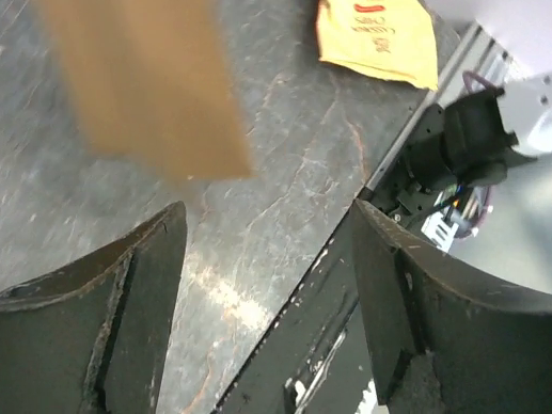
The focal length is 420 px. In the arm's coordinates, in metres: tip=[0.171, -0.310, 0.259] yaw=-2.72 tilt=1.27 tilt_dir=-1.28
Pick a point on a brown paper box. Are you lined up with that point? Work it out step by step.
Brown paper box: at (135, 32)
Spot straight below the gripper: (158, 280)
Error right in the picture: about -0.052 m
Error up in the picture: about 0.090 m
Picture right, in the arm's axes = (cos(yaw), sin(yaw)) = (cos(-2.72), sin(-2.72)) = (-0.912, -0.409)
Picture up, in the arm's axes = (-sin(yaw), cos(yaw)) = (0.409, -0.912)
Move = error right * picture right + error up * picture up = -0.052 * (-0.912, -0.409) + 0.090 * (0.409, -0.912) = (0.084, -0.061) m
Target = tip + move = (0.171, -0.310) + (0.084, -0.061) = (0.255, -0.371) m
Length of the move = sqrt(0.084^2 + (-0.061)^2) = 0.104 m
Lined up (within 0.02 m)? 0.104 >= 0.02, so no
